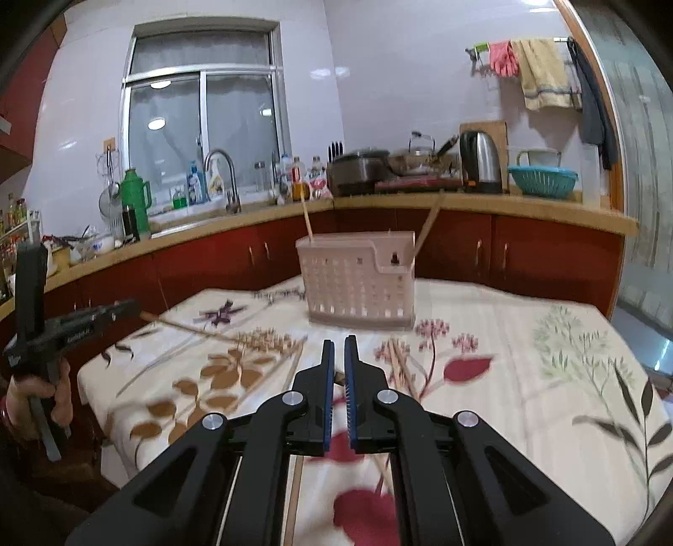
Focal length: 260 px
Express, in the camera's frame, the shift needed to bring the floral cloth located at [547, 372] to the location of the pink perforated utensil holder located at [353, 287]: left/right, up/down, forward/back. I need it in mm. left: 248, up: 110, forward: 157
Would you say the pink perforated utensil holder located at [353, 287] is wider than 100 millimetres? yes
